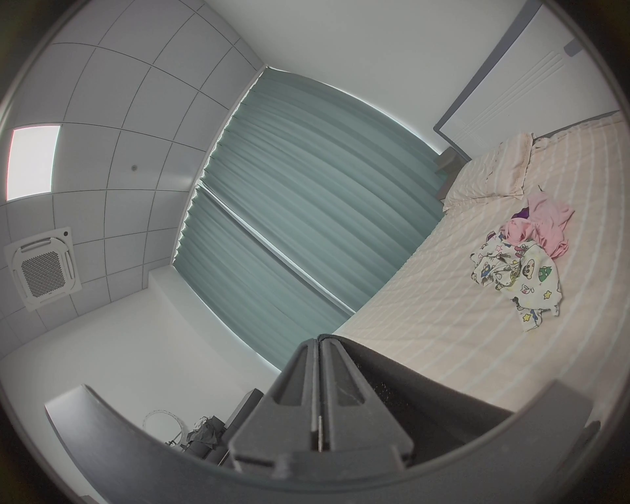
checking depth order, point (178,281) or point (211,382) nearer the camera?
Answer:
point (211,382)
Please verify whether the lens is less than 290 centimeters from point (257,340). (Y/N)
Answer:
Y
How far is it from point (266,371) over to point (239,234)? [centimeters] Leave out the unit.
Answer:
199
